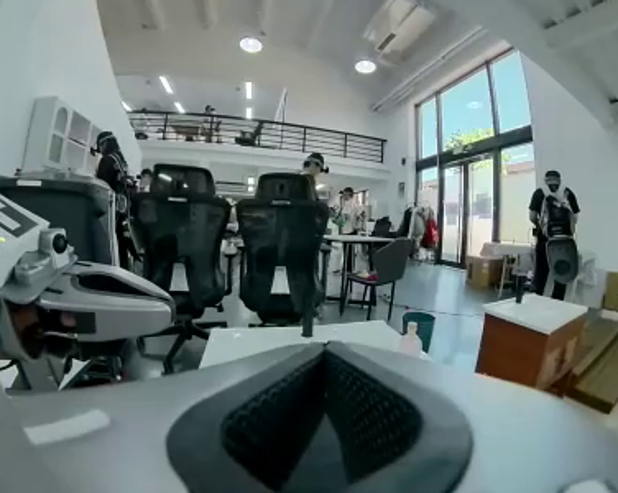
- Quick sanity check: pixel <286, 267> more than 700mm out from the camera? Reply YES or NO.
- YES.
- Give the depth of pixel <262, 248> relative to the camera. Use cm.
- About 142.4cm.
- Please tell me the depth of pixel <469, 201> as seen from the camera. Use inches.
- About 184.1in.
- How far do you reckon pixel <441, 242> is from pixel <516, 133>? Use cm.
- About 297.9cm.
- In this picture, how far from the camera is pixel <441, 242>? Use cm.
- About 553.0cm.
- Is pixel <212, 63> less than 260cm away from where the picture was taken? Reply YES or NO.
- NO.
